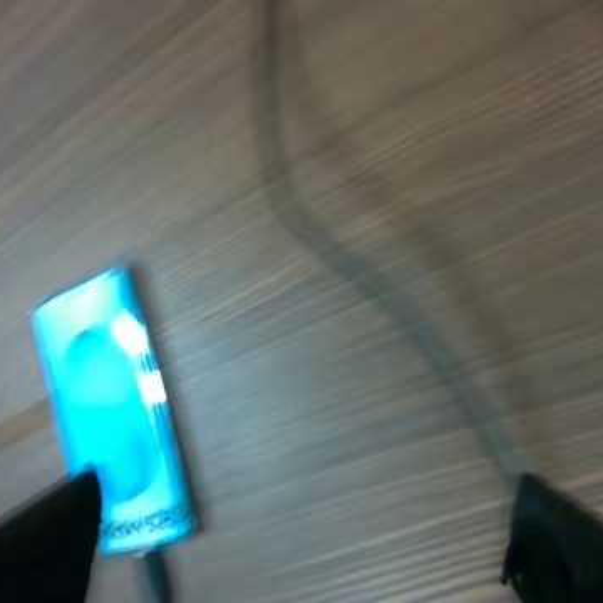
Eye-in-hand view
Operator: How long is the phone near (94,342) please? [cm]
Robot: 14.7 cm.
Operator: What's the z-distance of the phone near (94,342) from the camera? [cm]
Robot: 29.8 cm.
